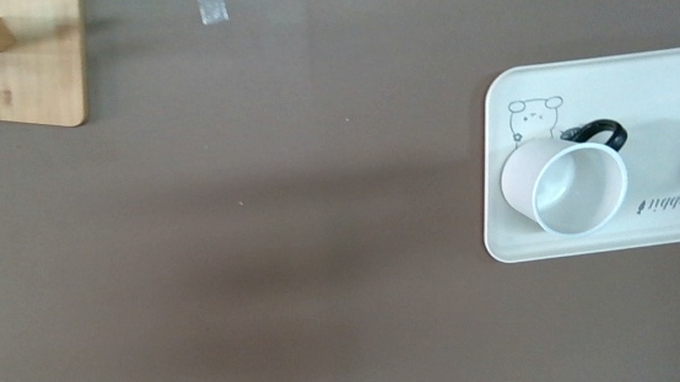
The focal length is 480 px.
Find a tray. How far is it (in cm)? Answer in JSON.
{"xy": [640, 91], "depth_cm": 51.2}
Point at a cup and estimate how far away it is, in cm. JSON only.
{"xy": [564, 183], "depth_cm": 54.3}
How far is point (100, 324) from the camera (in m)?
0.570
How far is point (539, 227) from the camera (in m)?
0.556
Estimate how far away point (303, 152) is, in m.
0.516
